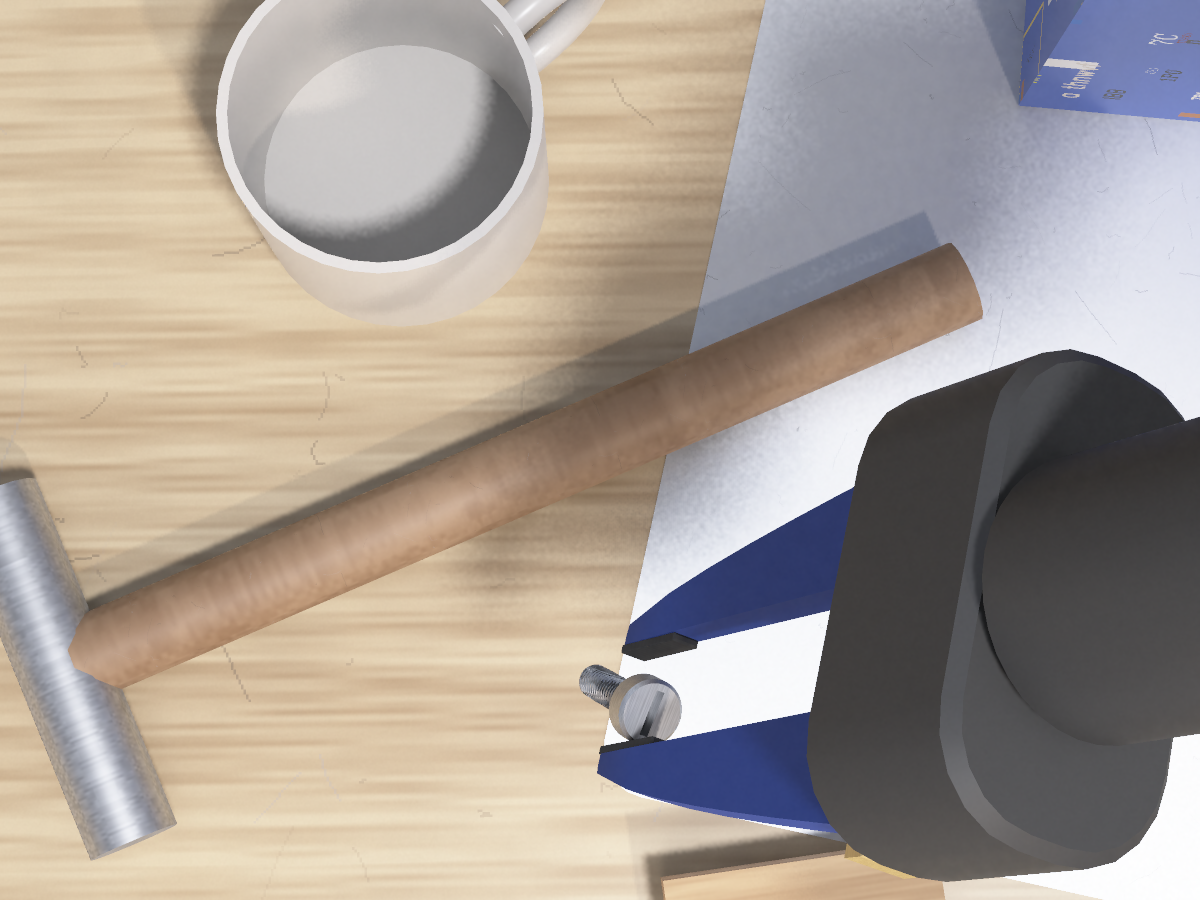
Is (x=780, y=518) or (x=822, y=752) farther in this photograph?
(x=780, y=518)

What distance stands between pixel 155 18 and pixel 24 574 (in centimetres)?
17.7

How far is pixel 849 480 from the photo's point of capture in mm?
813

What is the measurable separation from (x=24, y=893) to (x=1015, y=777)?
0.426 m

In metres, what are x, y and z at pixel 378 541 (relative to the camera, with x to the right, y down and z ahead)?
(-0.064, 0.027, 0.785)

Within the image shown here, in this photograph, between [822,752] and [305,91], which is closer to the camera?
[822,752]

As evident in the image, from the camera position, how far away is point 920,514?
0.478 meters

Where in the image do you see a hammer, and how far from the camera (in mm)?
[404, 527], 785 mm

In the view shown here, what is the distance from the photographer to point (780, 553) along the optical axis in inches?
22.01

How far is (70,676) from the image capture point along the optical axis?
779mm

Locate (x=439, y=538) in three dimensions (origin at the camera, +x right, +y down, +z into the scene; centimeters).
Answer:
(-4.7, 2.6, 78.9)

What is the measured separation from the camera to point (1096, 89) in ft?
2.622

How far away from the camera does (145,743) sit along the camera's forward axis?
0.803 metres

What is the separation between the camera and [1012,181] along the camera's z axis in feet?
2.702

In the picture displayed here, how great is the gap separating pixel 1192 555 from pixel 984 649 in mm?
55

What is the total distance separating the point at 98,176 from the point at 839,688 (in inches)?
16.31

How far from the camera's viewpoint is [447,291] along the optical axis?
777mm

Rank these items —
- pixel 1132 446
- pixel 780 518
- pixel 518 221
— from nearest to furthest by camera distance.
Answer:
pixel 1132 446 < pixel 518 221 < pixel 780 518
